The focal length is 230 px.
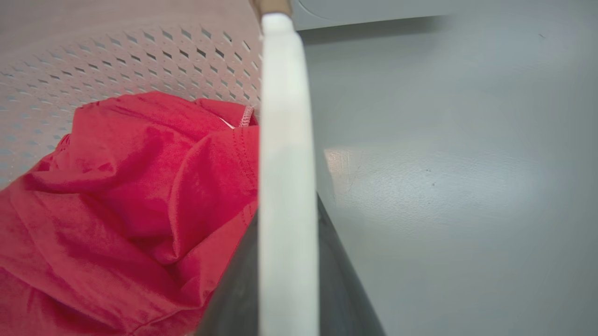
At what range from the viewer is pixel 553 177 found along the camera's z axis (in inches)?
6.11

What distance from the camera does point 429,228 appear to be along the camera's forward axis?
158 millimetres
